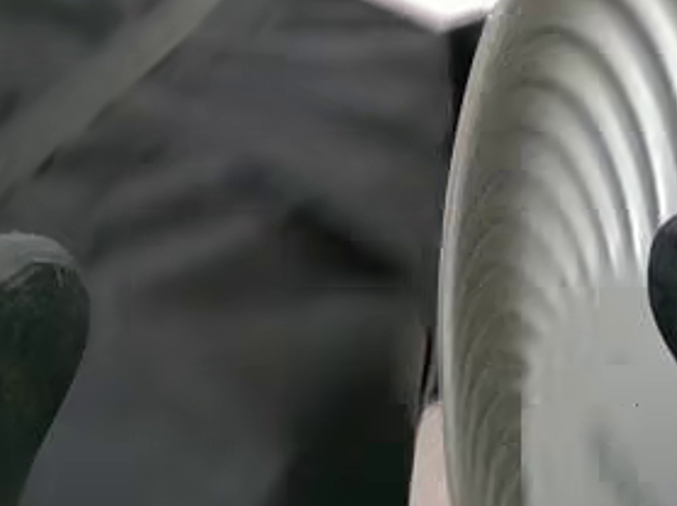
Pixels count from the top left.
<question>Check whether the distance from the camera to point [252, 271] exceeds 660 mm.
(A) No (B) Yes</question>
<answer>A</answer>
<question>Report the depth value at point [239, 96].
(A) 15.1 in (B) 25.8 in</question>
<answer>A</answer>
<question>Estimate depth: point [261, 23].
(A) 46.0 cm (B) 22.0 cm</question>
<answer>A</answer>
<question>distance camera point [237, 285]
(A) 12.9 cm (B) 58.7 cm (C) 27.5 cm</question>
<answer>C</answer>
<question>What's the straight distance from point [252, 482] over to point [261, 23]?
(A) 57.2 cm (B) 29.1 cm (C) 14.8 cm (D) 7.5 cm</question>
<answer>B</answer>
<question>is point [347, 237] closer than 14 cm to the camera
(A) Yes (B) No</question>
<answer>B</answer>
